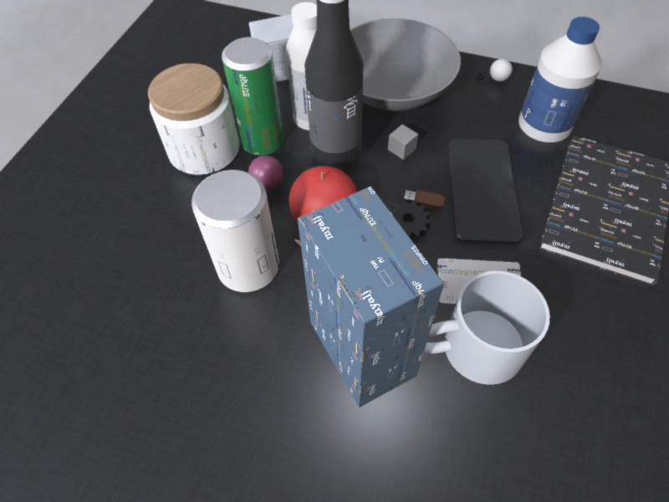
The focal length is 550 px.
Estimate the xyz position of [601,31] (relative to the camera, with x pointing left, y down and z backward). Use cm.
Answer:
(-95.7, -78.7, -197.0)

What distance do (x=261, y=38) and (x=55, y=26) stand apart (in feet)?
5.712

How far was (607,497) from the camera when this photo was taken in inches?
18.05

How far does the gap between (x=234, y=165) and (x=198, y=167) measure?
46 millimetres

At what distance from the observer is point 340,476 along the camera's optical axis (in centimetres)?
47.1

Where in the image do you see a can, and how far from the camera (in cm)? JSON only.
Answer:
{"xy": [237, 229], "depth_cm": 47.7}

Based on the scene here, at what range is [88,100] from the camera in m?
0.737

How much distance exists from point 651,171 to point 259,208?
18.21 inches

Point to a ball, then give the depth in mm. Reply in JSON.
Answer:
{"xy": [267, 171], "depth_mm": 615}

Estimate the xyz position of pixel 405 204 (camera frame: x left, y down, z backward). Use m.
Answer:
(-0.080, -0.052, -0.615)

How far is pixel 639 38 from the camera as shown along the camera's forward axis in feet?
6.372

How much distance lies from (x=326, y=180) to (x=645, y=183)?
1.204 feet

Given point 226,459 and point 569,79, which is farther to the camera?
point 569,79

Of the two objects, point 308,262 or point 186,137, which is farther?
point 186,137

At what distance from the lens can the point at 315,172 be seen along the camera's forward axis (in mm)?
572

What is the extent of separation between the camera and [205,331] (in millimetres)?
548

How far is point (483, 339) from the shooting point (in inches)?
21.02

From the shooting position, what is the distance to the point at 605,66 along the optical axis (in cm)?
186.5

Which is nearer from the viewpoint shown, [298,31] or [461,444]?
[461,444]
